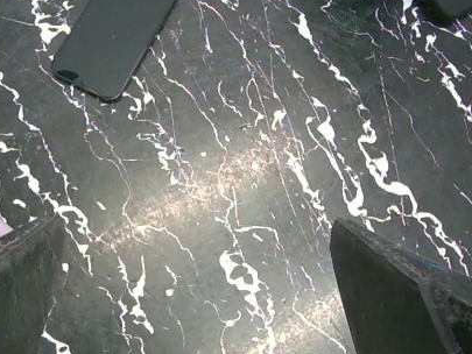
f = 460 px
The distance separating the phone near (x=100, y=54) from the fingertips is 318 mm.
